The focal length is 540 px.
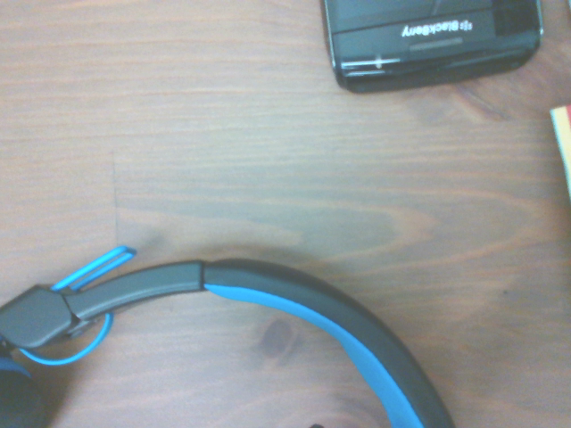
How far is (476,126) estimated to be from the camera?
0.534 ft

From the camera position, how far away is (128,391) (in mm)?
172

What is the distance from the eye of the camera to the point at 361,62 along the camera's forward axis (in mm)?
154

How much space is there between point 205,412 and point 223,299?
36 mm

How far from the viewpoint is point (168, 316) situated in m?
0.17

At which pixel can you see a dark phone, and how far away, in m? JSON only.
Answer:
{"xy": [433, 40], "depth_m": 0.152}

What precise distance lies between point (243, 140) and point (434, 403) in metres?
0.09

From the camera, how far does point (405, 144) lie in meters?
0.17

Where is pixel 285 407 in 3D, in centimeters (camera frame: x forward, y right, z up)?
(16.7, 0.0, -6.1)

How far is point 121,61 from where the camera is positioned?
17.4 cm

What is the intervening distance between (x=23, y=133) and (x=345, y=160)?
104 millimetres

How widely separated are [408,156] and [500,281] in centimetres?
4.6

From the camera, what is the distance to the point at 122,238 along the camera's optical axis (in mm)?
173

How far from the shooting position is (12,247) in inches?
6.97

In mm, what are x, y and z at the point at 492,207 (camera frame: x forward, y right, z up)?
(162, 61, 1)

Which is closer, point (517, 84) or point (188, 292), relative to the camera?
point (188, 292)
